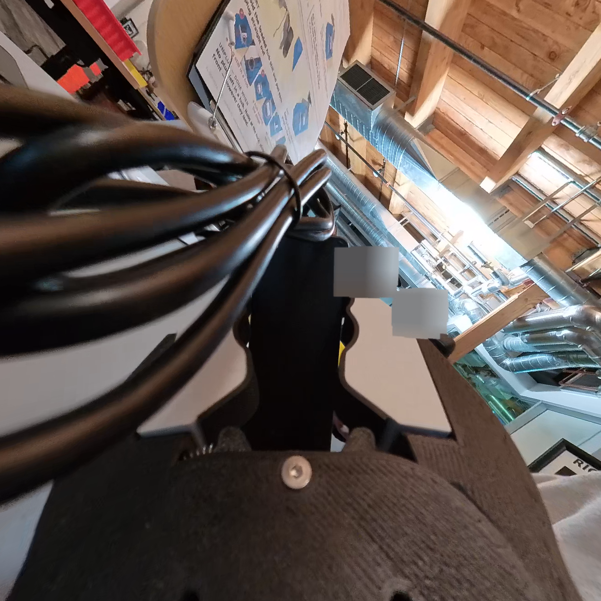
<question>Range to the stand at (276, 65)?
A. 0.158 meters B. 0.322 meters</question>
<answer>B</answer>
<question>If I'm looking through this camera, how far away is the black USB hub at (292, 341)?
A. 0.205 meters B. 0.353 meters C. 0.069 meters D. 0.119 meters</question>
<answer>D</answer>
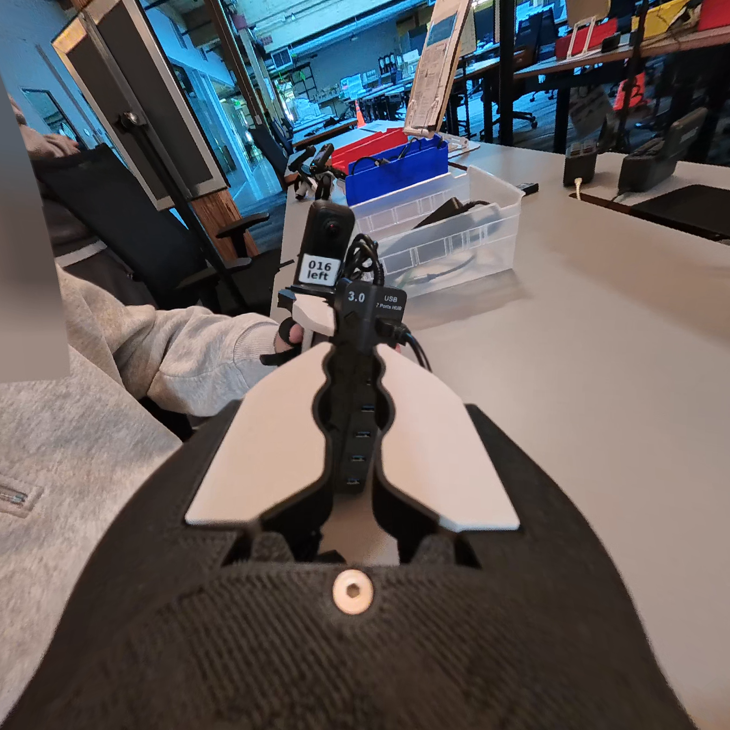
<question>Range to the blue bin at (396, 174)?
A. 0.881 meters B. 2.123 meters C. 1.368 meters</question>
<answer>A</answer>
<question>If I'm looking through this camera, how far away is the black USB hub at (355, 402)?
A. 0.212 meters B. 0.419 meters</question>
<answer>A</answer>
